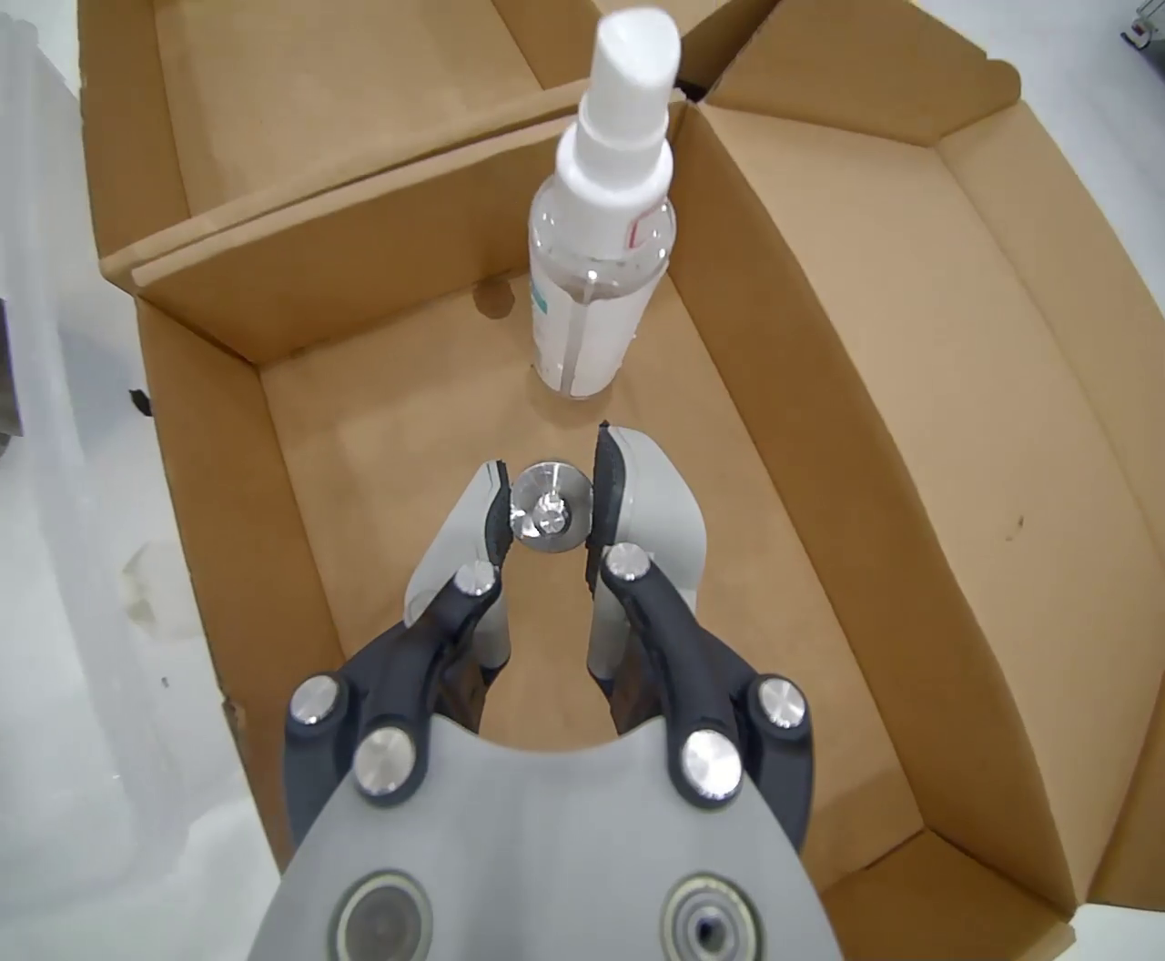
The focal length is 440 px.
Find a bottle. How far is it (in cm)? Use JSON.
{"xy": [601, 218], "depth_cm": 9.9}
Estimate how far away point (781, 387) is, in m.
0.176
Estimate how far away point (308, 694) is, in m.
0.069
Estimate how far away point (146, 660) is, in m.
0.185
